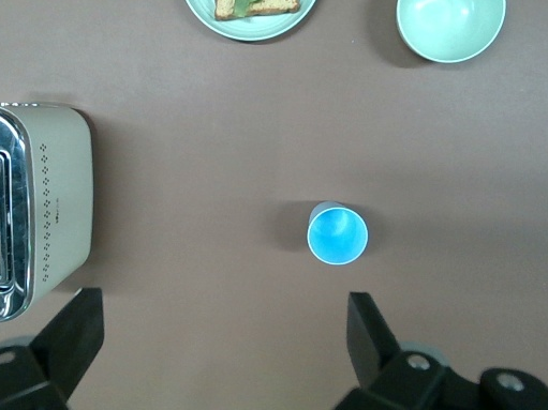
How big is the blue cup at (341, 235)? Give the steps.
Actual size ≈ 8.4 cm
Edge pixels: (309, 225), (366, 244)
Size in pixels = sqrt((366 - 309)^2 + (244 - 225)^2) = 60 px
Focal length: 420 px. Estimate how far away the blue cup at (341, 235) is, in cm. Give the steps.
Depth = focal length * actual size / size in pixels = 420 * 8.4 / 60 = 58.8 cm
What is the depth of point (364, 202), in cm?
61.5
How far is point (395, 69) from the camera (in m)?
0.590
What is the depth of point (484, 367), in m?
0.634
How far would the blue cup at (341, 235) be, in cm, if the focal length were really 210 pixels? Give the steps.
Depth = focal length * actual size / size in pixels = 210 * 8.4 / 60 = 29.4 cm
